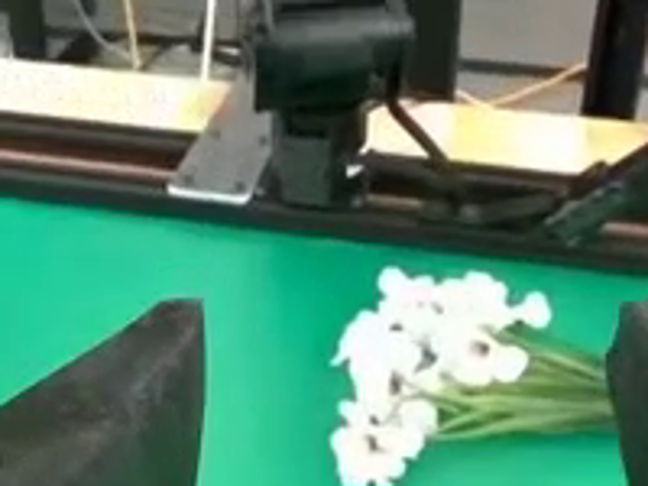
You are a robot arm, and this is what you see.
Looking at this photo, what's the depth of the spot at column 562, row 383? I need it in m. 0.499 m
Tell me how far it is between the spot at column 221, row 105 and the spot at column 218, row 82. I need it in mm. 65 mm
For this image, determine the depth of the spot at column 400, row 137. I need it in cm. 71.5 cm
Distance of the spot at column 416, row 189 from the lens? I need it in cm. 64.0 cm
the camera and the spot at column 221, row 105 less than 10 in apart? No
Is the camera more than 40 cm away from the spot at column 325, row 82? Yes
